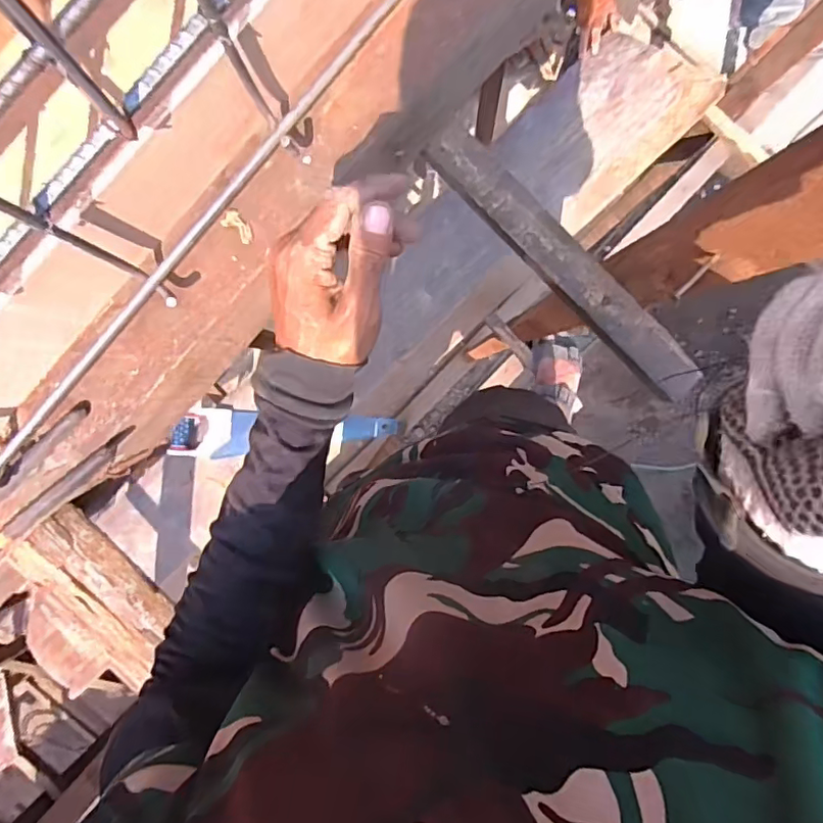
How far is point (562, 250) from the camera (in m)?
0.591
